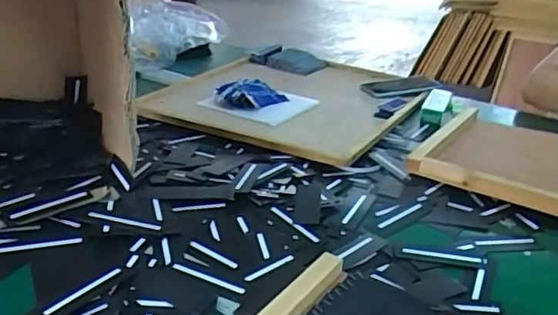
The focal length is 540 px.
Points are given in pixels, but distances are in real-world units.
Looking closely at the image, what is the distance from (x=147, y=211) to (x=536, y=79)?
0.832m

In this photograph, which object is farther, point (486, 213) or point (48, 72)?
point (48, 72)

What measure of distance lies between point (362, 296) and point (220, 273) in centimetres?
13.8

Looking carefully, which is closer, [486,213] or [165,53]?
[486,213]

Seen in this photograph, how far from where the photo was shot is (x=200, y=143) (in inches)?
32.22

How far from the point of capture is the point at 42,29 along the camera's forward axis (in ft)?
2.548

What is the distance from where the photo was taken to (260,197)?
65.5cm

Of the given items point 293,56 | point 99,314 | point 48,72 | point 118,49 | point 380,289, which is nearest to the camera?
point 99,314

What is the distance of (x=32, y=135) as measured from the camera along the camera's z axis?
734 mm

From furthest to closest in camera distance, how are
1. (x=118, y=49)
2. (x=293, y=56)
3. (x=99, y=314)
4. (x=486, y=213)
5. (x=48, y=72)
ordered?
(x=293, y=56) > (x=48, y=72) > (x=486, y=213) > (x=118, y=49) > (x=99, y=314)

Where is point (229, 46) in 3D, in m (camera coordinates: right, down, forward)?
(-0.124, -0.274, 1.342)

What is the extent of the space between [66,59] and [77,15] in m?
0.095

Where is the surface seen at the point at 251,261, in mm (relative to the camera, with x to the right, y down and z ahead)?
(-28, 106, 544)

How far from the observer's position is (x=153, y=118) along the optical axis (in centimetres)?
89.4

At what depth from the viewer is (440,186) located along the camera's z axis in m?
0.712

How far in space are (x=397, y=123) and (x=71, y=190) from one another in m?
0.552

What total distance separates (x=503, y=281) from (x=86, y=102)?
595 millimetres

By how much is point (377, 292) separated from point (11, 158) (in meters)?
0.504

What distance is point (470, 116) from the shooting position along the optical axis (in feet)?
3.058

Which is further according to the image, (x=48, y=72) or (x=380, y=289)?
(x=48, y=72)

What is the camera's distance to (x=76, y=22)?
2.439ft

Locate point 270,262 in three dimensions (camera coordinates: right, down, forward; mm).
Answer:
(-8, 106, 537)

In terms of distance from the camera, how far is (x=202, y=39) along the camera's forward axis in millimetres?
1260
